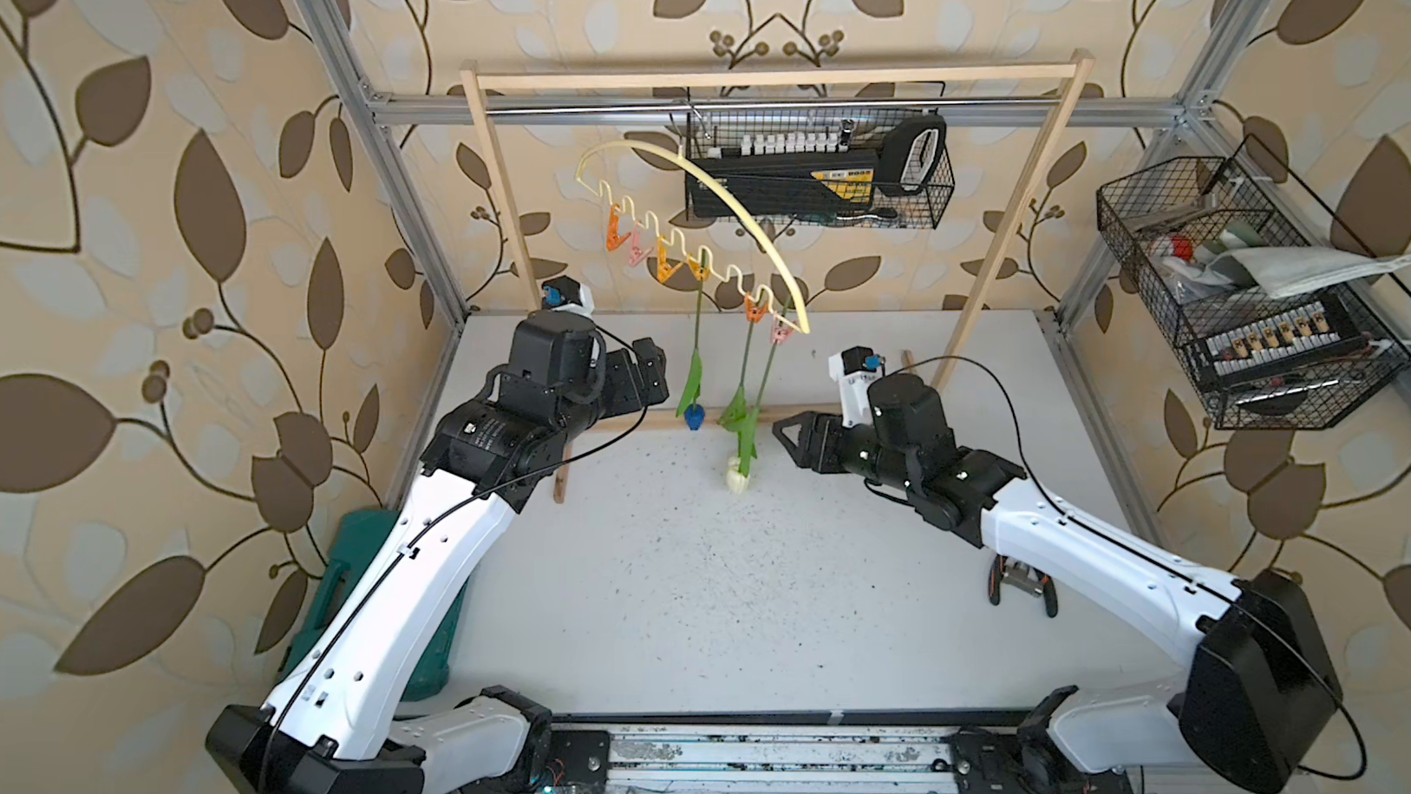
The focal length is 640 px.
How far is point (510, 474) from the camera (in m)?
0.459
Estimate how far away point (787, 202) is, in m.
0.871
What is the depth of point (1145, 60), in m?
0.886
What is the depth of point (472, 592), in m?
0.905
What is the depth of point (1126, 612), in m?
0.485
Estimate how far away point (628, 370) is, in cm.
62.7
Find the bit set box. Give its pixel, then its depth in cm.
(1316, 330), 66.3 cm
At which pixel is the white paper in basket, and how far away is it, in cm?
(1276, 273), 63.9 cm
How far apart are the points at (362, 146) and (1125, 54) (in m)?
1.108
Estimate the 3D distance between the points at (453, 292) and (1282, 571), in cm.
134.6
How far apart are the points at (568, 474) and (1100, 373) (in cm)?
97.7
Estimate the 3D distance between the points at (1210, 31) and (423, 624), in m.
1.151
